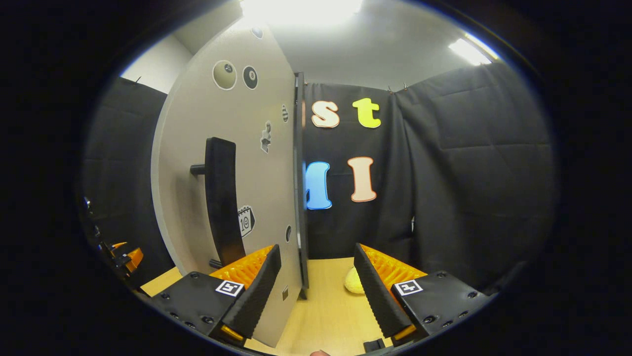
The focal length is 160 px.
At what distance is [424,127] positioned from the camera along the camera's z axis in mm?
732

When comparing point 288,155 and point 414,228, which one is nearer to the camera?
point 288,155

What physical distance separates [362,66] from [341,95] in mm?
448

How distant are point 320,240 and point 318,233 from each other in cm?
5.0

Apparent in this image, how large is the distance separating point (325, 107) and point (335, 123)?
0.150m

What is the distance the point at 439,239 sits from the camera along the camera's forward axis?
60.1cm

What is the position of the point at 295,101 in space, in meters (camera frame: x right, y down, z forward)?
(-0.062, -0.252, 0.383)

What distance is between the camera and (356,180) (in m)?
0.840

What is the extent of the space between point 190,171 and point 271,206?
17.0 cm

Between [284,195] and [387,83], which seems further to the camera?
[387,83]

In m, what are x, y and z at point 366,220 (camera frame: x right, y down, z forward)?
(0.270, 0.243, 0.821)

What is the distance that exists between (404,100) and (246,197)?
119.2 centimetres

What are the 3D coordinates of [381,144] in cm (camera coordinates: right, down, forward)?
(40.0, -26.3, 89.4)

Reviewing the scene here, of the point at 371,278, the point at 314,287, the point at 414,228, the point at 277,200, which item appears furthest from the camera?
the point at 414,228

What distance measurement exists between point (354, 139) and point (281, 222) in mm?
751

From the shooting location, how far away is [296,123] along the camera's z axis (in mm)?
383

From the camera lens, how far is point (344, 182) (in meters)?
0.831

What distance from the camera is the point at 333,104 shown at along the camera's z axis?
911mm

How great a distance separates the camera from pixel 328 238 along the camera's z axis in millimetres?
787

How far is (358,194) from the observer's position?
2.724ft

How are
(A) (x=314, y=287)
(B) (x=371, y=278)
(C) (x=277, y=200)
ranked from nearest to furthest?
(B) (x=371, y=278) → (C) (x=277, y=200) → (A) (x=314, y=287)

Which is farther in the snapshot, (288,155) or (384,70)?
(384,70)

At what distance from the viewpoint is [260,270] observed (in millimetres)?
95
